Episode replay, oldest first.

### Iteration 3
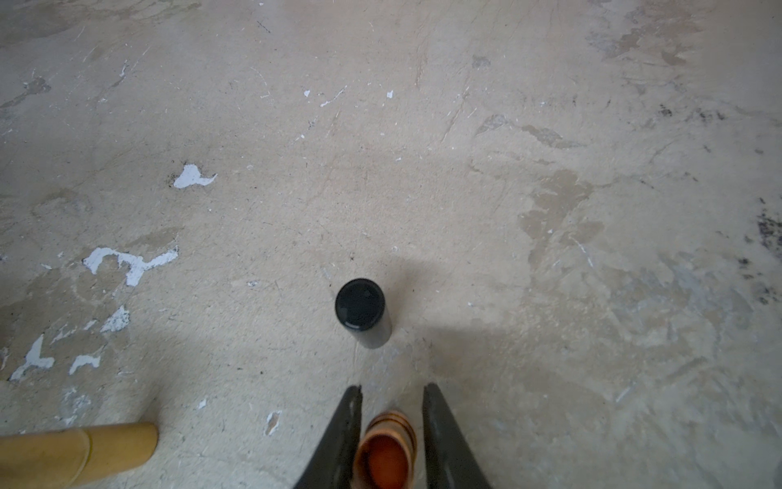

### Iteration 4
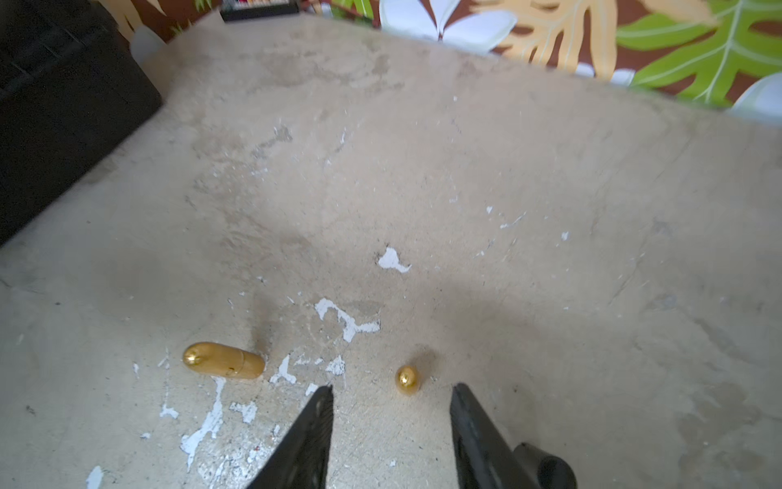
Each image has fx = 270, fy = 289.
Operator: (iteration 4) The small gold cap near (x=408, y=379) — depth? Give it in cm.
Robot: Approximately 18.2 cm.
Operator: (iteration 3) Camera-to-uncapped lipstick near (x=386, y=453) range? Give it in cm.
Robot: 8.4 cm.
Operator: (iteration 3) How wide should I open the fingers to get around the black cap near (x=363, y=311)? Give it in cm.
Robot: Somewhere near 2.0 cm.
